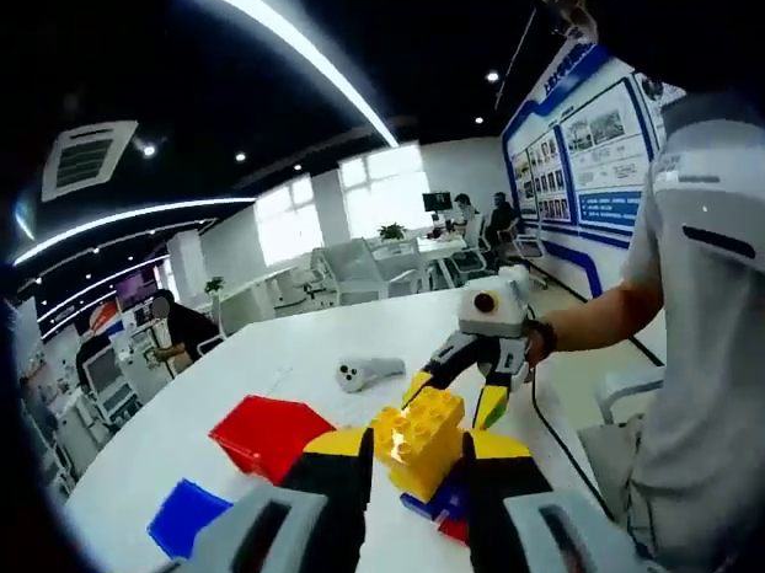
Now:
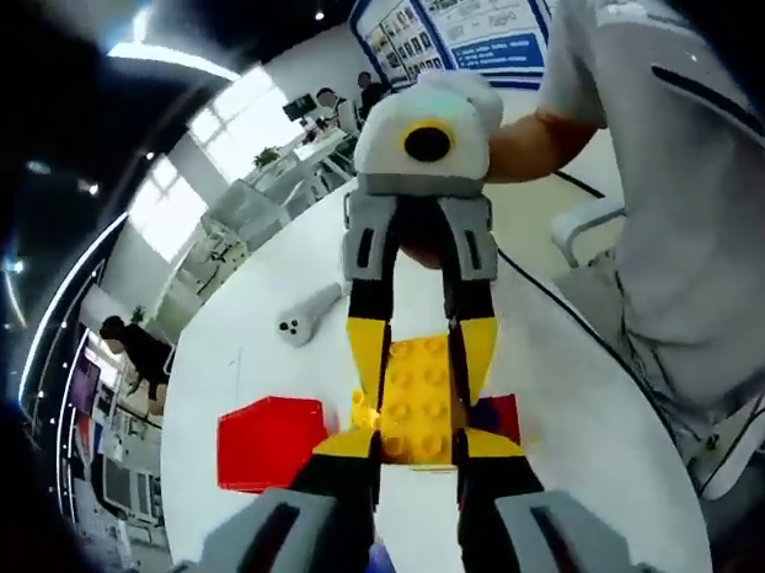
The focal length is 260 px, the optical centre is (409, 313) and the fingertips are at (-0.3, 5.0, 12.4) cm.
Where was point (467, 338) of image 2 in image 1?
[483, 397]
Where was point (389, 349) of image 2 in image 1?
[424, 393]
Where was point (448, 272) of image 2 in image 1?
[491, 370]
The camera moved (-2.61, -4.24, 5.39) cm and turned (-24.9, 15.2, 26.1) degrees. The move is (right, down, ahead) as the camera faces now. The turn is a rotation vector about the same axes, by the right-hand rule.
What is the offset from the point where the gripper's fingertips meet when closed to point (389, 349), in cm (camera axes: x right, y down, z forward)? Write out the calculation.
Same point in image 1: (424, 393)
Lens distortion: small
With the camera's turn undone = (424, 393) rotated by (24.9, -15.2, -26.1) degrees = (364, 282)
Shift in y = 282 - 349 = -67 px
Pixels from centre = 282 - 313 = -31 px
Depth = (focal length * move down - pixels from centre * move ahead) / shift = (260 * (-4.24) - (-31) * 5.39) / (-67) = (-1102.4 - (-167.09)) / (-67) = -935.31 / (-67) = 14.0 cm
Right of the camera = (x - centre x) * depth / focal length = (389 - 409) * 14.0 / 260 = -1.1 cm
Down from the camera = (y - centre y) * depth / focal length = (349 - 313) * 14.0 / 260 = 1.9 cm
Offset = (right, down, depth) - fingertips = (-1.1, 1.9, 14.0) - (-0.3, 5.0, 12.4) = (-0.8, -3.1, 1.6) cm
Would the fingertips close on that exact spot? no
